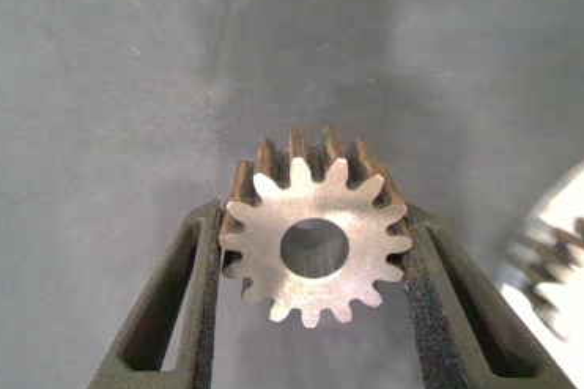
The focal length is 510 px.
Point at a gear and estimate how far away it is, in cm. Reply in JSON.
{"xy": [288, 207], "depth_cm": 10.4}
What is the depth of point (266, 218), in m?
0.10
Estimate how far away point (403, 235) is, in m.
0.11
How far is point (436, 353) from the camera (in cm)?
9.3
